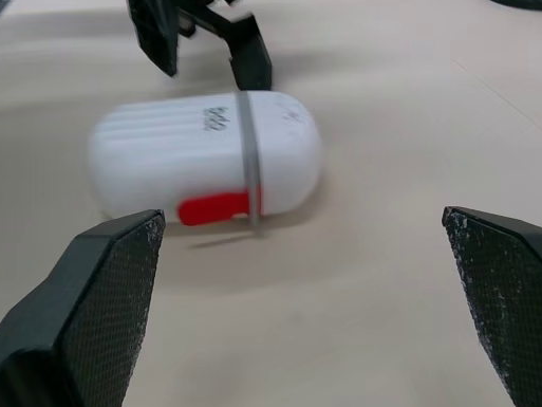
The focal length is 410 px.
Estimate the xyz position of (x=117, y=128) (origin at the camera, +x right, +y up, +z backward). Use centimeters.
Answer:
(-7.1, 3.5, -19.1)

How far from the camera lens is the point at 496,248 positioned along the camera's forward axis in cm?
8.1

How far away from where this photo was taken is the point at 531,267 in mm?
70

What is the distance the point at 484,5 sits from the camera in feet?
1.432

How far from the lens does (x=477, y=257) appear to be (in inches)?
3.48

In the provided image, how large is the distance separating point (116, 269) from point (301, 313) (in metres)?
0.100

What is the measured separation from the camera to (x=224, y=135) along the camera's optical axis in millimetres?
183

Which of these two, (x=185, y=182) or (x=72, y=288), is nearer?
(x=72, y=288)

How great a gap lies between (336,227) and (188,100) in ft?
0.314

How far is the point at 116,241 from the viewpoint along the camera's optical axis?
74 mm

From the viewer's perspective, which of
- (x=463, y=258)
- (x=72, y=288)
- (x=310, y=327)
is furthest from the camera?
(x=310, y=327)

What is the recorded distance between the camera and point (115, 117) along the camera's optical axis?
19.7cm

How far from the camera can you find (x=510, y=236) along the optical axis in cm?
7.6

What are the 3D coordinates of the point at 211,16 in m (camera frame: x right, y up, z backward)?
(-0.039, 0.122, -0.267)

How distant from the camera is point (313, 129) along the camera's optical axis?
0.637 ft

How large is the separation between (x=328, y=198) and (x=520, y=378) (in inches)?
5.60

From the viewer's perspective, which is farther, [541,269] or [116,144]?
[116,144]

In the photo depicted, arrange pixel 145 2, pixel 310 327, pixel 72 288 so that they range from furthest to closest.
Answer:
pixel 145 2 → pixel 310 327 → pixel 72 288

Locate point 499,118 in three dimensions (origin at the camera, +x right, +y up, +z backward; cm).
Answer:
(15.0, 5.6, -27.0)

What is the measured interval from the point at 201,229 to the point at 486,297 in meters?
0.136

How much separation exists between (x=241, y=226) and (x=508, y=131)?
18.5 centimetres

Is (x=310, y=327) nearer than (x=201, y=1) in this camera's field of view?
Yes

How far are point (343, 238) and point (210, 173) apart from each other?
6.8cm
